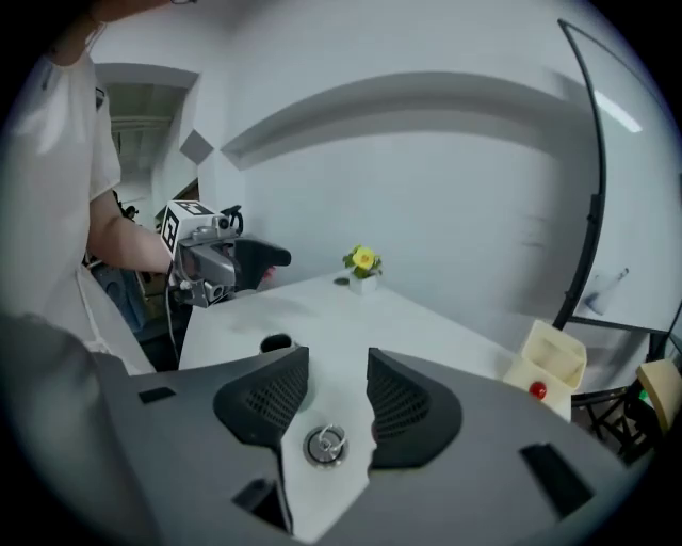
Which is the closer of the two, pixel (325, 176) or pixel (373, 302)? Answer: pixel (373, 302)
Of pixel (245, 214) and pixel (275, 156), which lies nearer to the camera? Answer: pixel (275, 156)
Tell me the distance from the camera to pixel (338, 328). I need it in centimetres. Leave out the unit. Answer: 36.5
What distance separates pixel (323, 233) from the camera in centimetres? Leave out the unit. Answer: 81.1
